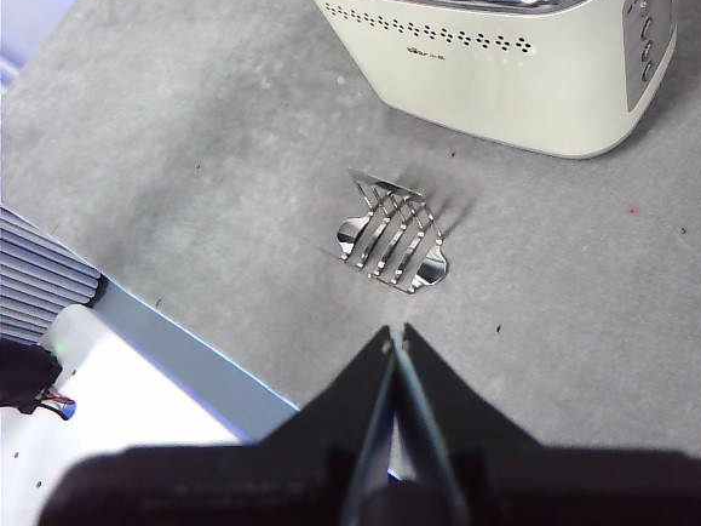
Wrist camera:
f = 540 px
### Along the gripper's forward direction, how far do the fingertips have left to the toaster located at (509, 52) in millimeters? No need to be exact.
about 250 mm

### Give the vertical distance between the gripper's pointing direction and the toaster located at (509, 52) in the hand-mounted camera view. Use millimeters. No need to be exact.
up by 54 mm

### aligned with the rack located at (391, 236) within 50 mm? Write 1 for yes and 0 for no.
0

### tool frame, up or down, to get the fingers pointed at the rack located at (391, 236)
down

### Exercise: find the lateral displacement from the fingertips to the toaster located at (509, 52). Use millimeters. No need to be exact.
right by 68 mm

